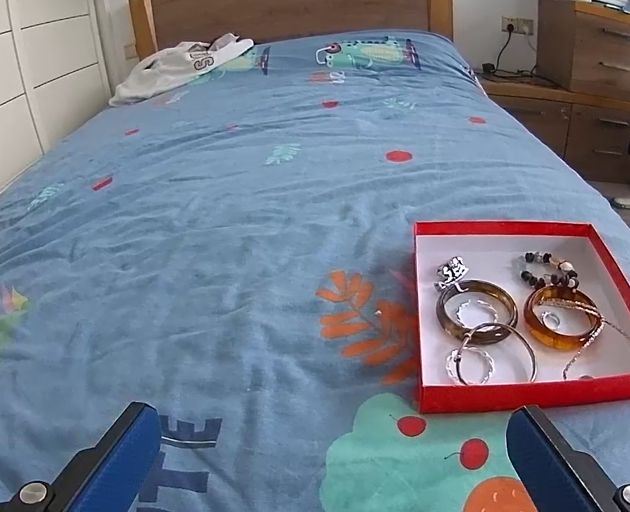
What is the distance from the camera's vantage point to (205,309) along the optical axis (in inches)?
15.39

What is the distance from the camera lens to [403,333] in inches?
13.41

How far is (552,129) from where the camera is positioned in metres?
1.526

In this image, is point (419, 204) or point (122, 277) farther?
point (419, 204)

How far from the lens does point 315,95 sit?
105.9cm

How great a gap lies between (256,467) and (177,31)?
6.850 feet

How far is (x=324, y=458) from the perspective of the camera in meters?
0.255

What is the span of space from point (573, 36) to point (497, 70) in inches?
18.67

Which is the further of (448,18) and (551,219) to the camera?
(448,18)

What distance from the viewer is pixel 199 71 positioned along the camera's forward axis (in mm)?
1453

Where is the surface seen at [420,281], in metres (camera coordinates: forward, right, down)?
(0.391, 0.103, 0.024)

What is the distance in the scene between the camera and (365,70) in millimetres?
1319

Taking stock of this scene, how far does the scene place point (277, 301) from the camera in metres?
0.385

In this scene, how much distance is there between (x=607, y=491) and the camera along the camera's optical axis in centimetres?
5.5

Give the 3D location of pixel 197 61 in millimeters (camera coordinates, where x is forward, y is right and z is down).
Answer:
(1456, -470, -781)

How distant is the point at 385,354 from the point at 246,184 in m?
0.379

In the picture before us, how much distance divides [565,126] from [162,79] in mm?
1712

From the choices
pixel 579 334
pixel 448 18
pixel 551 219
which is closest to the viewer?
pixel 579 334

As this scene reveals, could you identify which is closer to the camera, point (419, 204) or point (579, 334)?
point (579, 334)

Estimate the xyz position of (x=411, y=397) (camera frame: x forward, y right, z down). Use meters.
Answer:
(0.289, 0.073, 0.106)

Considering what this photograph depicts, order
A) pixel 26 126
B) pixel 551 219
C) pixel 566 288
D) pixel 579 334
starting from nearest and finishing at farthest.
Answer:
1. pixel 579 334
2. pixel 566 288
3. pixel 551 219
4. pixel 26 126

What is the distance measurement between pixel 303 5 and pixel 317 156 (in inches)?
55.05

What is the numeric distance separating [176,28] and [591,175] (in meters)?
2.151
